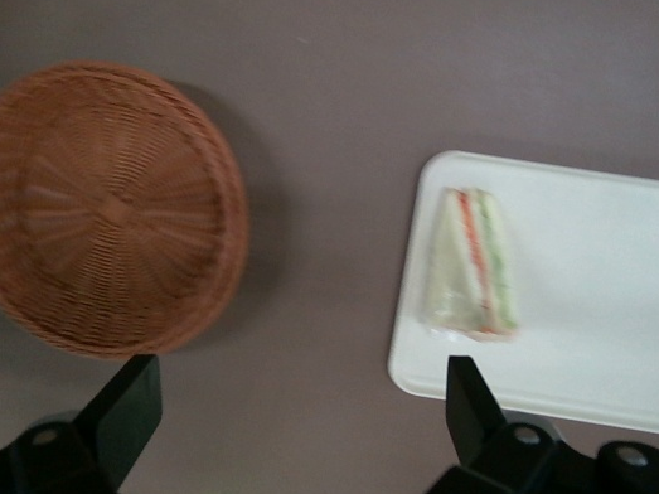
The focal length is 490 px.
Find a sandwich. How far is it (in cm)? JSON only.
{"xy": [478, 262], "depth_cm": 49.7}
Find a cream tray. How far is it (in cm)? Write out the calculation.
Pixel: (643, 310)
Endpoints: (562, 417), (598, 173)
Apparent span = √((598 - 562)² + (417 - 173)²) = 247 px
Actual span ≈ 26.6 cm
Depth = focal length · actual span / apparent span = 490 · 26.6 / 247 = 52.8 cm
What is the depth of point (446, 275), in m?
0.506
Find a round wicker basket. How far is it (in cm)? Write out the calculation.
Pixel: (101, 212)
Endpoints: (102, 62), (102, 357)
Apparent span = 357 - 62 = 295 px
Actual span ≈ 28.7 cm
Depth = focal length · actual span / apparent span = 490 · 28.7 / 295 = 47.7 cm
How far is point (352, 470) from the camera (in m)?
0.557
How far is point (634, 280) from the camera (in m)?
0.497
